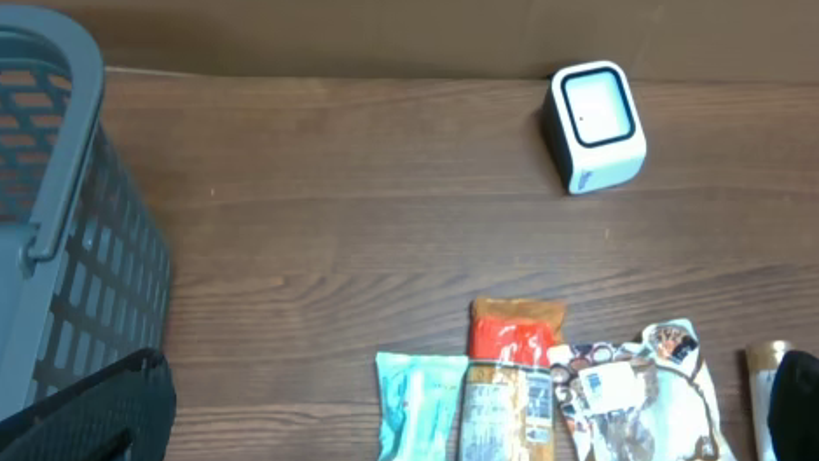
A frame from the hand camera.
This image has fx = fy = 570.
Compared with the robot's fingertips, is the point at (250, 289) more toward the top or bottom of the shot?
top

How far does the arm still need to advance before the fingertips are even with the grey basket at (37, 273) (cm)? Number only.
17.7

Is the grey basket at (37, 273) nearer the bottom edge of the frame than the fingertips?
no

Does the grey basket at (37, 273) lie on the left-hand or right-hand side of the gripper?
left

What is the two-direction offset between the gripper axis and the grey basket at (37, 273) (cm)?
23.0 to the left, then 10.4 down

